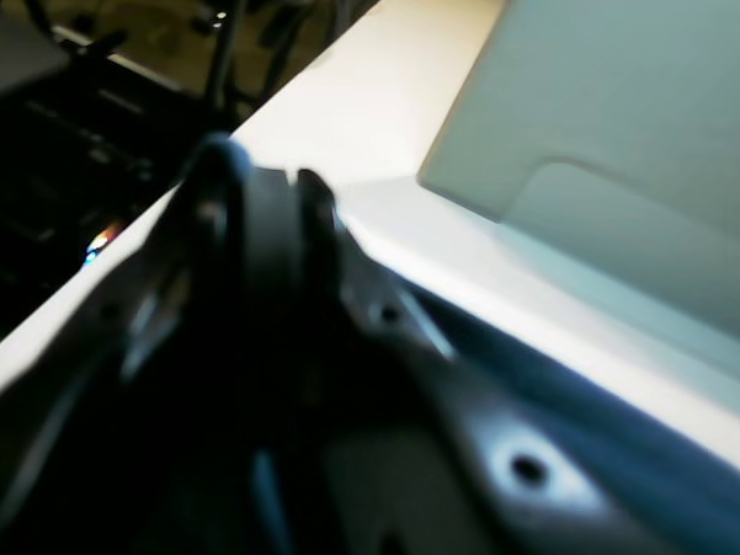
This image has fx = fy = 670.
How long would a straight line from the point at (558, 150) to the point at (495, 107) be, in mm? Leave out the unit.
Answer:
82
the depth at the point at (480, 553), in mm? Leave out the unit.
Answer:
64
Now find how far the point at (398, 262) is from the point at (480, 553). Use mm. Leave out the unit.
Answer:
626
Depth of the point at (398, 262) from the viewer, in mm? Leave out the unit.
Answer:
688
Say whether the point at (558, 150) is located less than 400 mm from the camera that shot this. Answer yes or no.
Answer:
no
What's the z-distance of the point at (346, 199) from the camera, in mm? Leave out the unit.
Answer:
740
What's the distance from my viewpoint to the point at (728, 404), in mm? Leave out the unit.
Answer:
698
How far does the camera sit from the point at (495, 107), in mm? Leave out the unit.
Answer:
768
